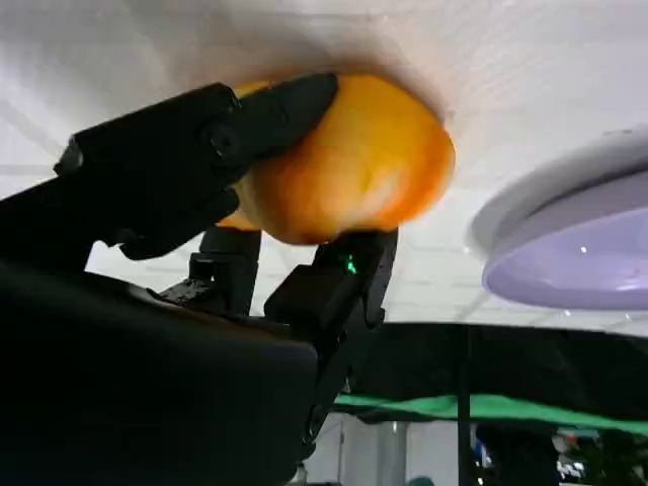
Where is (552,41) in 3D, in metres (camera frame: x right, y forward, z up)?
(0.066, 0.114, 0.060)

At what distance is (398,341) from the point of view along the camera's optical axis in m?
0.846

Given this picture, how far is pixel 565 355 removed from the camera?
80.5cm

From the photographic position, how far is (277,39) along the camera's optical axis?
0.121 meters

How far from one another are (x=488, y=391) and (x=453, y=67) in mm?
809

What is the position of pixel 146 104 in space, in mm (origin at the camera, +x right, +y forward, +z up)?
(-70, 154, 56)

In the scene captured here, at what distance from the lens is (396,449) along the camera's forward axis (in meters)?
1.534

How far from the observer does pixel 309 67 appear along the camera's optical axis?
131 millimetres

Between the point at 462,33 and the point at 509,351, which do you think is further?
the point at 509,351

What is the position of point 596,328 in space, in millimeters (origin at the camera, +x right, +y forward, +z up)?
(328, 474, -99)

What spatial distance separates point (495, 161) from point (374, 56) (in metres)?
0.079

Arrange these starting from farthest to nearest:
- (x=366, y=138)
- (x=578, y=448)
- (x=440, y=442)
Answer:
(x=578, y=448) → (x=440, y=442) → (x=366, y=138)

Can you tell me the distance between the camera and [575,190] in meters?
0.188

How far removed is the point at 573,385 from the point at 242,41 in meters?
0.916

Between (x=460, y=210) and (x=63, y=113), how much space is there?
0.195 meters

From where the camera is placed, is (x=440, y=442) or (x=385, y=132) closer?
(x=385, y=132)

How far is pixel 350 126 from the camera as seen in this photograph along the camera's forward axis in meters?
0.106

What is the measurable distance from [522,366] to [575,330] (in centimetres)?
13.7

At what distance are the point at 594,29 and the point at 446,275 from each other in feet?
0.777

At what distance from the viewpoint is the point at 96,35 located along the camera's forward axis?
4.91 inches

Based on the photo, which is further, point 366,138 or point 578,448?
point 578,448

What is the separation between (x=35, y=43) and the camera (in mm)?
130

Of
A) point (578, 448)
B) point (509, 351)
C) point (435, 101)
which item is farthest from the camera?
point (578, 448)
